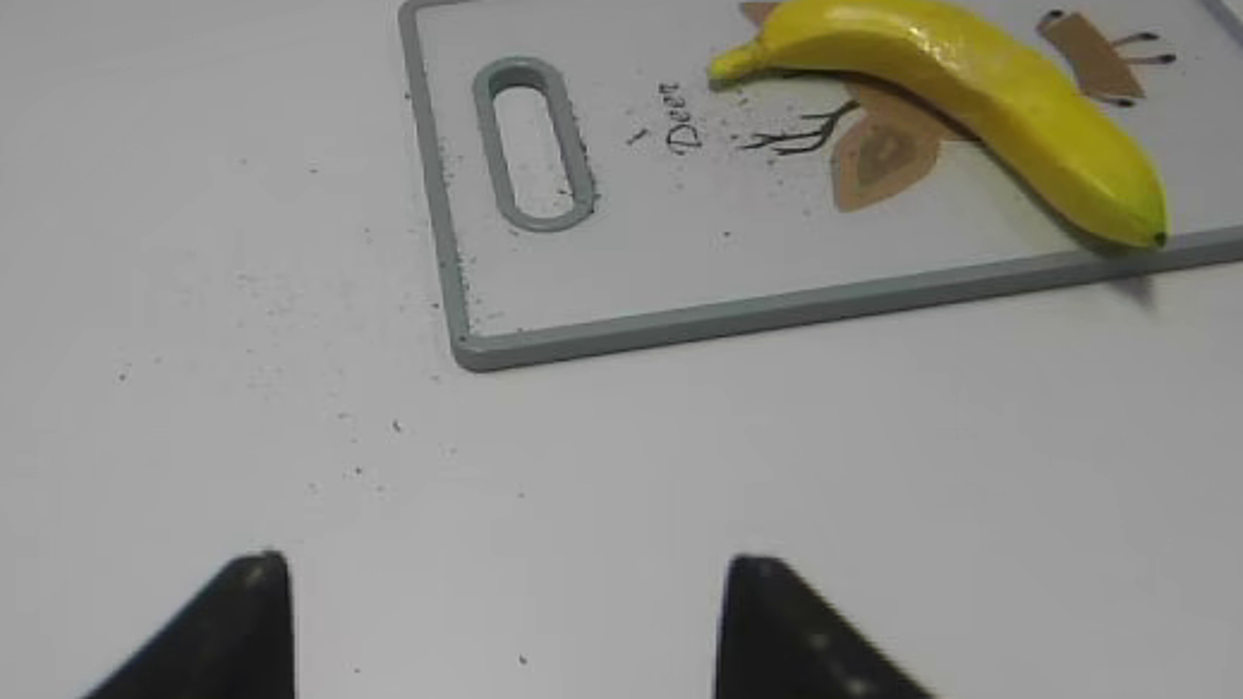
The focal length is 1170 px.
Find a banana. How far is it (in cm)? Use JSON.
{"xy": [999, 89], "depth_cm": 45.3}
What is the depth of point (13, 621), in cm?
37.3
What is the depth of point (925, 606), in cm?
35.9
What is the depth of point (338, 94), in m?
0.53
